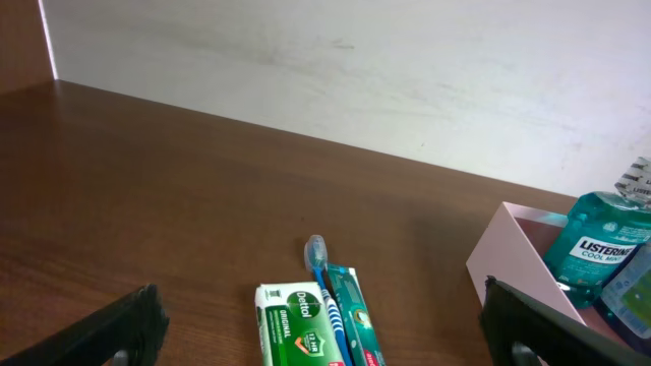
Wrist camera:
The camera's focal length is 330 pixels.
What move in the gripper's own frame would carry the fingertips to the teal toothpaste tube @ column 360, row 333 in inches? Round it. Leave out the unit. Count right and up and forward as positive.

1, -6, 4

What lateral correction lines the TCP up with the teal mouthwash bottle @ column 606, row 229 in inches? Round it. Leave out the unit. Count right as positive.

10

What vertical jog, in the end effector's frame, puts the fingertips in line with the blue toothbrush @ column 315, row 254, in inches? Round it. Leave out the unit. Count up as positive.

-5

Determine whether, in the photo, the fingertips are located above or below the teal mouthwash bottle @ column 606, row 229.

below

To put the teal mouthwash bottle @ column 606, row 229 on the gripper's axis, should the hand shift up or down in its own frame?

down

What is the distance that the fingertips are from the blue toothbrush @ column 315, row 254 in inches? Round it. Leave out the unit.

9

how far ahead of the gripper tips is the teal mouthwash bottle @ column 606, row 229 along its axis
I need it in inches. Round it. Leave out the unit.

7

